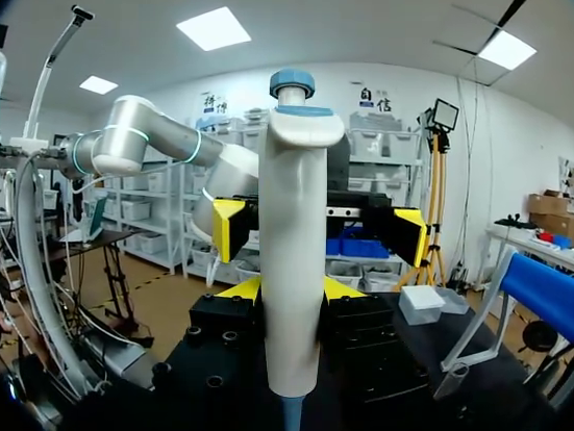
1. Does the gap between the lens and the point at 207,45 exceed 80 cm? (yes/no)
Yes.
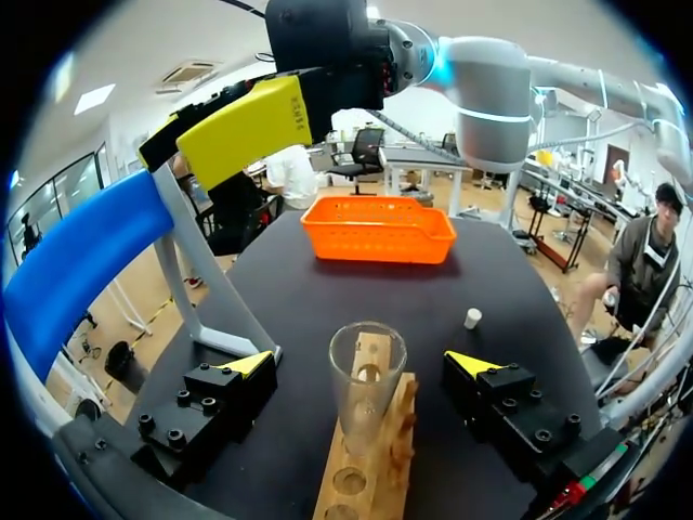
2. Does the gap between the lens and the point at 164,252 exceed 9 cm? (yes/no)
Yes.
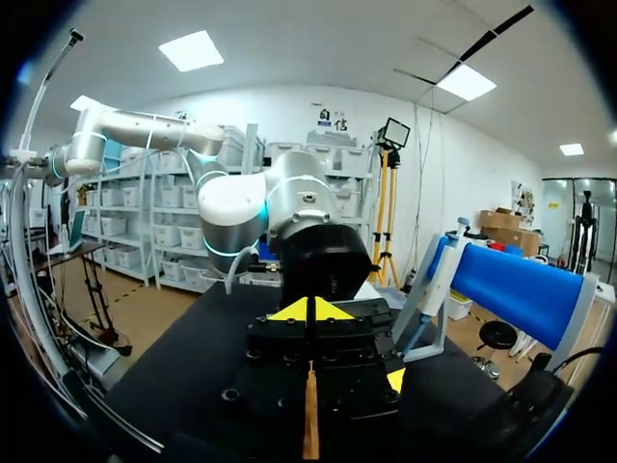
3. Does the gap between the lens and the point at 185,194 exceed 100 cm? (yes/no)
Yes.
